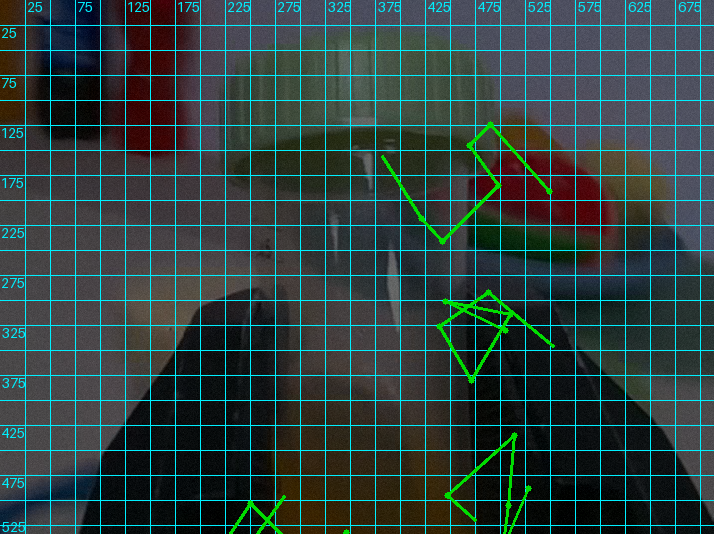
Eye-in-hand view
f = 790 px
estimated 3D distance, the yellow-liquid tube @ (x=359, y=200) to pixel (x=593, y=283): 40.5 centimetres.
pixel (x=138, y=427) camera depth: 7.1 centimetres.
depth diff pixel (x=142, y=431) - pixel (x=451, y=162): -2.0 centimetres.
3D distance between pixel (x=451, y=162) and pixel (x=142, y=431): 4.5 centimetres.
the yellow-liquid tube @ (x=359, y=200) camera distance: 8.7 centimetres.
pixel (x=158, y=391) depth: 7.7 centimetres.
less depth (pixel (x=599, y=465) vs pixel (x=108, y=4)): Pixel (x=599, y=465).
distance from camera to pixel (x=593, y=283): 46.9 centimetres.
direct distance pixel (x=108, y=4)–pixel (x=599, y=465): 74.0 centimetres.
